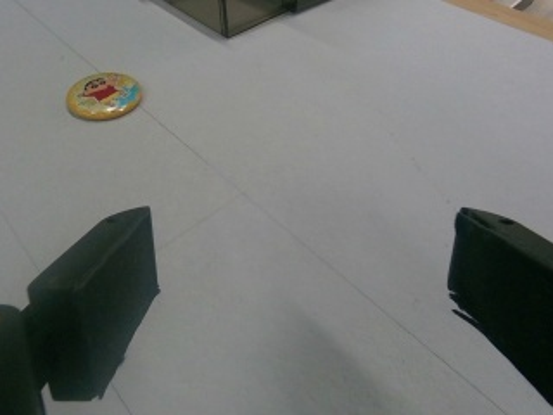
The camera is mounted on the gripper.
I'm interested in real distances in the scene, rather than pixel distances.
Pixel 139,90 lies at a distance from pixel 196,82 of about 0.038 metres.
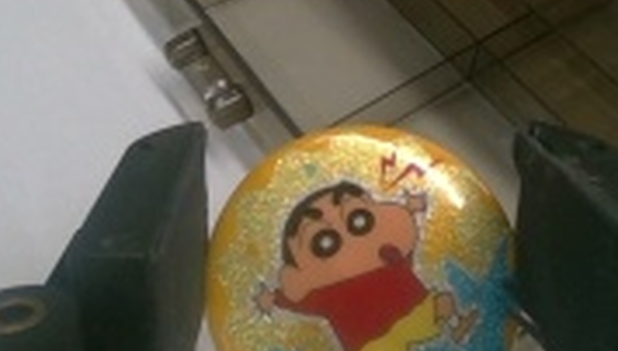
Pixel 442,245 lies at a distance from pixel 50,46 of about 0.188 metres.
